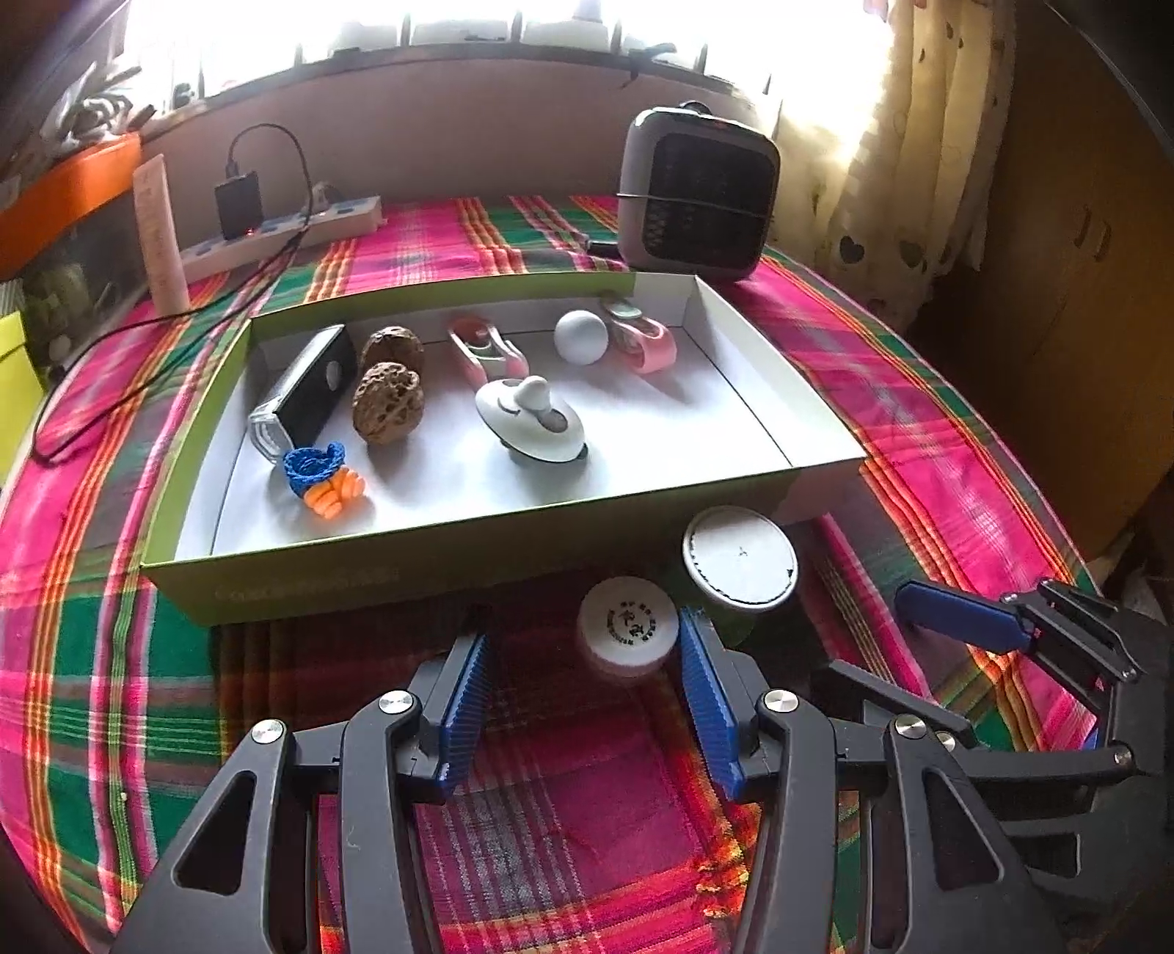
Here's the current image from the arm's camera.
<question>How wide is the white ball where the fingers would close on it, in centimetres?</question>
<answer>2.6</answer>
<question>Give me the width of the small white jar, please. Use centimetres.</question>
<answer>2.7</answer>
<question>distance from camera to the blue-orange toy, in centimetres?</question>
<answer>12.7</answer>
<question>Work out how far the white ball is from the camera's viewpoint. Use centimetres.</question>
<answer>20.0</answer>
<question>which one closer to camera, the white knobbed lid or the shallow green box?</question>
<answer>shallow green box</answer>
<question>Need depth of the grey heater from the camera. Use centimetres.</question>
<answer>26.0</answer>
